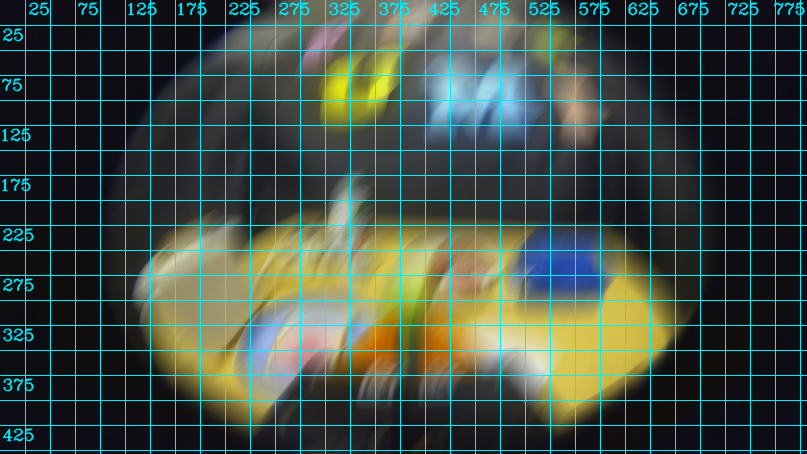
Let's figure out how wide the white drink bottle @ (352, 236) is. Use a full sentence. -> Side to side, the width of the white drink bottle @ (352, 236) is about 6.5 cm.
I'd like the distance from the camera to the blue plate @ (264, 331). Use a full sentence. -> The blue plate @ (264, 331) has a depth from the camera of 21.9 cm.
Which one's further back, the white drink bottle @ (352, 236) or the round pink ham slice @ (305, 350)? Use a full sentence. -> Of the white drink bottle @ (352, 236) and the round pink ham slice @ (305, 350), the camera is farther from the white drink bottle.
